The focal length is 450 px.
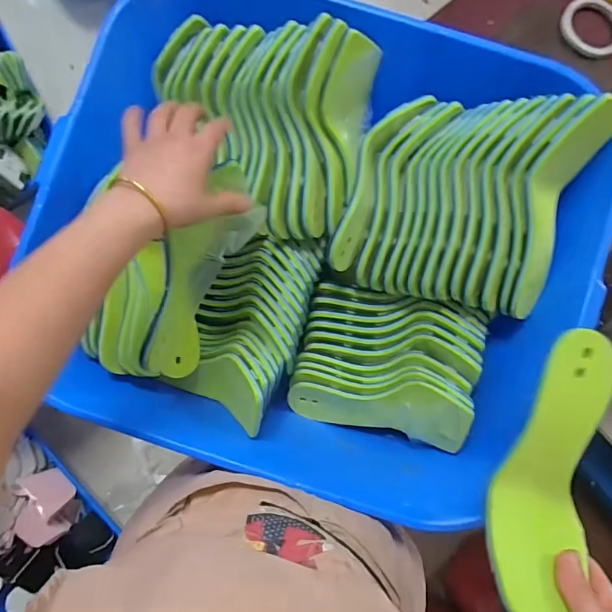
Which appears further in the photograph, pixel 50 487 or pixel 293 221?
pixel 50 487

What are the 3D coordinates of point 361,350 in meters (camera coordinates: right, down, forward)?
(0.072, 0.060, 0.583)

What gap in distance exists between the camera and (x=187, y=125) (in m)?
0.42

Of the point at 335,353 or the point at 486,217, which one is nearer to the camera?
the point at 486,217

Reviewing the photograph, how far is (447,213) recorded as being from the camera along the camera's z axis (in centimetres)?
52.8

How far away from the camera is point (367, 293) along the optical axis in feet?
1.96

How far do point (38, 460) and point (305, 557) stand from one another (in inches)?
44.08

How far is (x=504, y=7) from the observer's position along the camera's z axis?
0.73 meters

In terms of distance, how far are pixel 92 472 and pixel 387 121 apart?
3.729 feet

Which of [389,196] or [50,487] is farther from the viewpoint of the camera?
[50,487]

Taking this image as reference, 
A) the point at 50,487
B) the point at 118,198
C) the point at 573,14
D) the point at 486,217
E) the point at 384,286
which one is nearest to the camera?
the point at 118,198

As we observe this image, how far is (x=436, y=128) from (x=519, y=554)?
0.45 meters

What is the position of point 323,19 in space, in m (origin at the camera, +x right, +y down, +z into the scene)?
(0.019, -0.293, 0.512)

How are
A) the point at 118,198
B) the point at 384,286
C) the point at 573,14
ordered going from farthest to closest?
the point at 573,14, the point at 384,286, the point at 118,198

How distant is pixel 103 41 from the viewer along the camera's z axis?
20.74 inches

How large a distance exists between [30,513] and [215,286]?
100.1cm

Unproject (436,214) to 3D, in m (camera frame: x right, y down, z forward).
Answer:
(0.150, -0.101, 0.534)

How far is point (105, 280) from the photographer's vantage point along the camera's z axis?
0.35 meters

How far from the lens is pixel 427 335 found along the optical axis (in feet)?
1.84

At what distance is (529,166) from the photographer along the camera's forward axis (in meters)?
0.49

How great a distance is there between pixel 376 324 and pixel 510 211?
7.84 inches

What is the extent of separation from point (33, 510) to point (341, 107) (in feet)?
3.97

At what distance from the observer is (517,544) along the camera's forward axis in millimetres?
334
